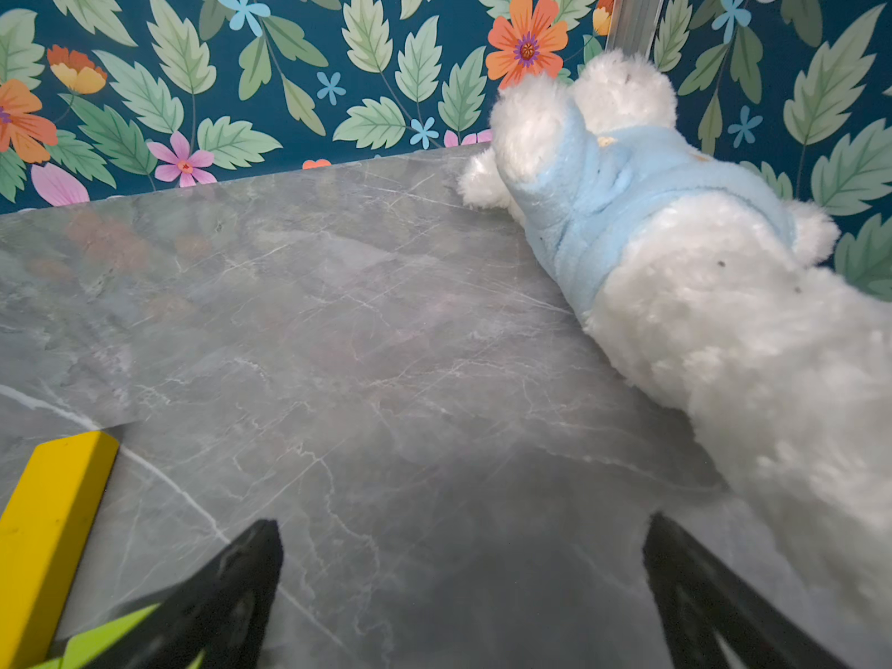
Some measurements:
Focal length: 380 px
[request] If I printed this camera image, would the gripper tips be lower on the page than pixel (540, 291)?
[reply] Yes.
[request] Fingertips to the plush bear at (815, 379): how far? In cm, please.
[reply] About 10.5 centimeters straight-line.
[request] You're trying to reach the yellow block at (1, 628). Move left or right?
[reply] Left, judging by the image.
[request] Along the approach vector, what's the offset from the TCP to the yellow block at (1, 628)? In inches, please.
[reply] 0.5 inches forward.
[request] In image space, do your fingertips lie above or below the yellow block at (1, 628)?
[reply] The fingertips appear above the yellow block at (1, 628) in the frame.
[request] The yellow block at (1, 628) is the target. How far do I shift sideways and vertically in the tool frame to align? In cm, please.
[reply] You'd move 16.4 centimeters left and 6.5 centimeters down.
